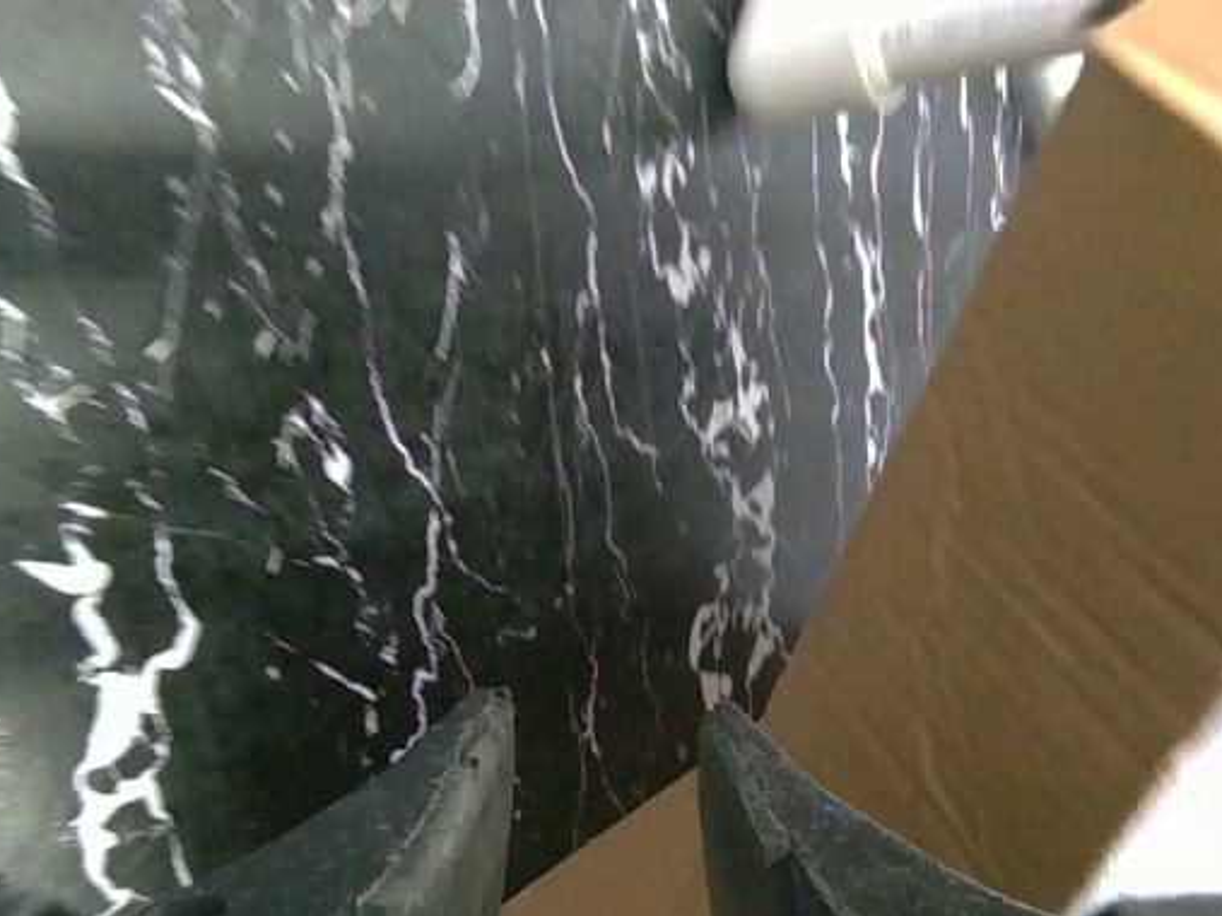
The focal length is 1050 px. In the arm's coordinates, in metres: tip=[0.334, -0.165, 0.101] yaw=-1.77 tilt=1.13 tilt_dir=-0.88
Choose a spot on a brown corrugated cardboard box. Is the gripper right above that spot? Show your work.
Brown corrugated cardboard box: at (1213, 307)
Where the gripper would land: (249, 655)
Error right in the image: about 0.022 m
Error up in the image: about 0.053 m
Image right, in the arm's axes = (cos(yaw), sin(yaw)) = (cos(-1.77), sin(-1.77)) = (-0.198, -0.980)
Image up, in the arm's axes = (-sin(yaw), cos(yaw)) = (0.980, -0.198)
Move = error right * image right + error up * image up = 0.022 * (-0.198, -0.980) + 0.053 * (0.980, -0.198) = (0.048, -0.032) m
Target = tip + move = (0.334, -0.165) + (0.048, -0.032) = (0.382, -0.197) m
Distance to move = sqrt(0.048^2 + (-0.032)^2) = 0.058 m
Lined up (within 0.02 m)? 0.058 >= 0.02, so no
